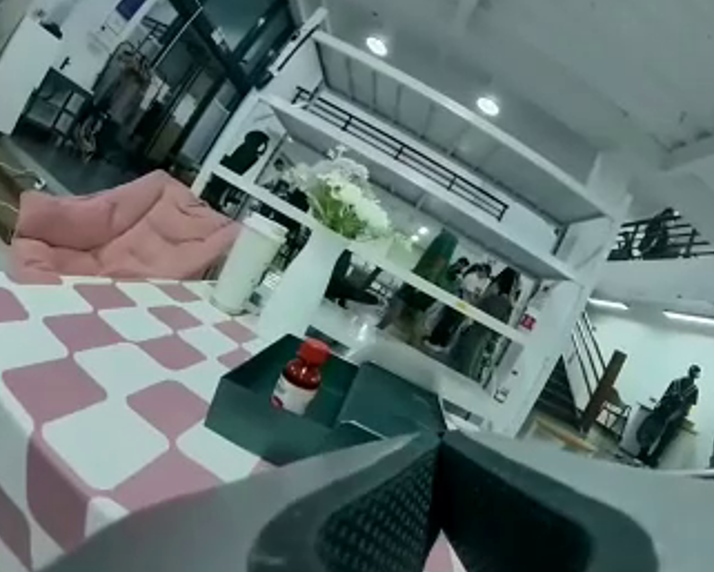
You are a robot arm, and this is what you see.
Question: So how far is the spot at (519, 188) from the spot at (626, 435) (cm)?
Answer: roughly 476.8 cm

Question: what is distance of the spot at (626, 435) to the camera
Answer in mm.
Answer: I'd say 3955 mm.

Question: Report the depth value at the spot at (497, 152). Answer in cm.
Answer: Approximately 169.7 cm.

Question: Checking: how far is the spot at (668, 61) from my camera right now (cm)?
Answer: It's 121.3 cm away.

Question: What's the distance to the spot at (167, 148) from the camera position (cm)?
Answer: It's about 534.9 cm away.

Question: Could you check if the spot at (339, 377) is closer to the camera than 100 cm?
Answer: yep

